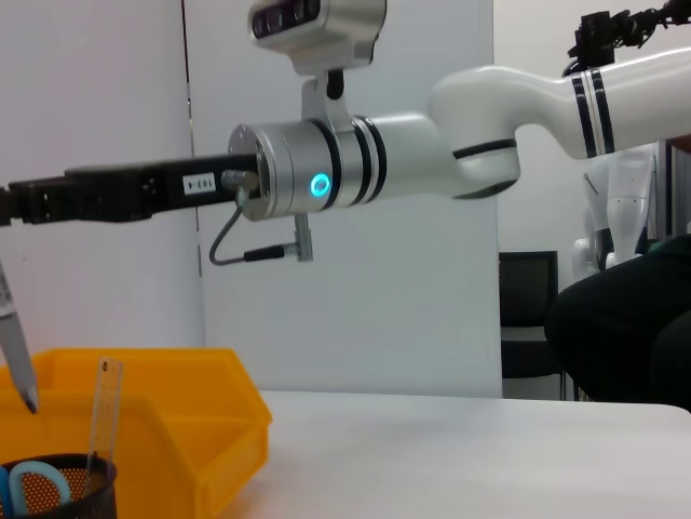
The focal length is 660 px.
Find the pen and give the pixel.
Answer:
(16, 351)

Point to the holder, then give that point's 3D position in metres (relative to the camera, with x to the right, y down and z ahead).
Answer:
(99, 502), at (-0.119, 0.120, 0.331)

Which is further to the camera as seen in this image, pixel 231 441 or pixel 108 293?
pixel 108 293

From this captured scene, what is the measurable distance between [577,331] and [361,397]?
55.0 cm

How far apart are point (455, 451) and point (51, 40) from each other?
552mm

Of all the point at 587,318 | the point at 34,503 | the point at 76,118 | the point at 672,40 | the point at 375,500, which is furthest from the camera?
the point at 672,40

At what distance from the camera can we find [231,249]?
0.891 metres

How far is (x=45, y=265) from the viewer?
0.619 metres

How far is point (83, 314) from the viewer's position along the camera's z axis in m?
0.669

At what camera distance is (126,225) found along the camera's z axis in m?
0.747

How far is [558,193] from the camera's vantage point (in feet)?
8.138

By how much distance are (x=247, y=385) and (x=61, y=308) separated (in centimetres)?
21.0

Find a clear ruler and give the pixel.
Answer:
(102, 416)

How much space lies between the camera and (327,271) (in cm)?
86.0

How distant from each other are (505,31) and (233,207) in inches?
76.50

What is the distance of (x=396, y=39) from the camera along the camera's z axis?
814 mm

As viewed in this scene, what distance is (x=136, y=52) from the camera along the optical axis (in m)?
0.777

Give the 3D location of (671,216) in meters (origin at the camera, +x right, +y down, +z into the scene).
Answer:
(0.948, -0.128, 1.892)

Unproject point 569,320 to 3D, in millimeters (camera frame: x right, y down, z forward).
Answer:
(422, 107, 1207)

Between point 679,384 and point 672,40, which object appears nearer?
point 679,384
